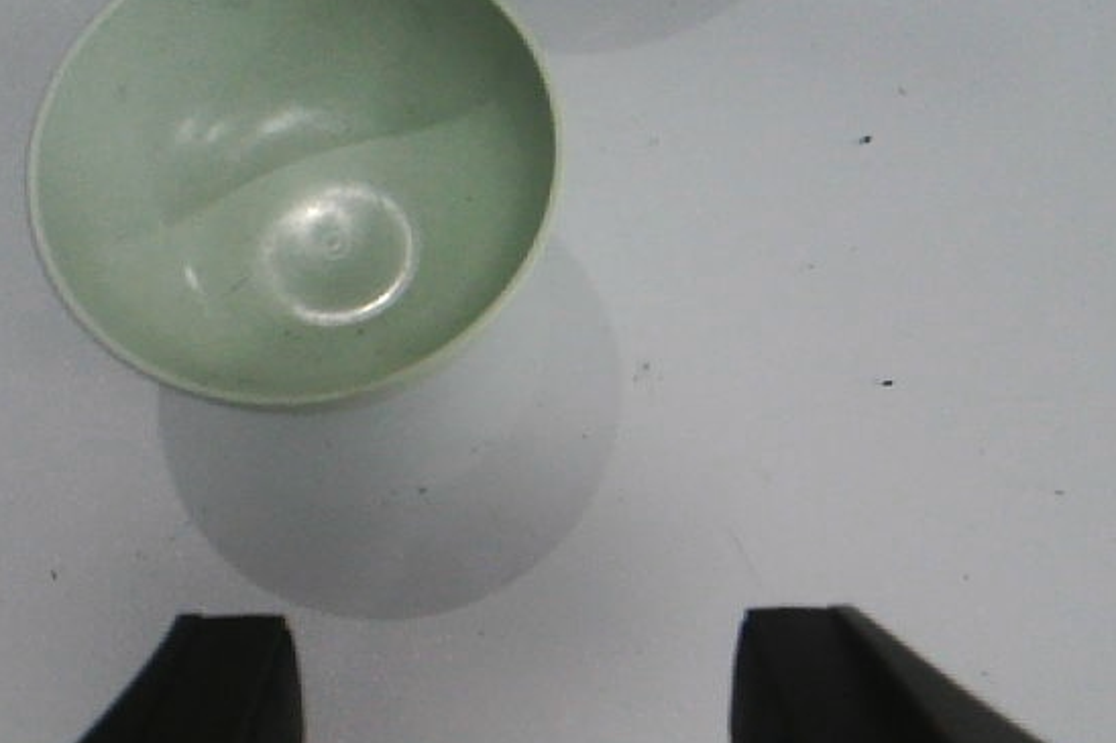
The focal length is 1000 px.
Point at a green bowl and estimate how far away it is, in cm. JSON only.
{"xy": [294, 145], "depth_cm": 32.5}
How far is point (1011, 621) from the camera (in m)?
0.280
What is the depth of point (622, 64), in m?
0.333
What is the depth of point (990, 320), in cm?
30.5
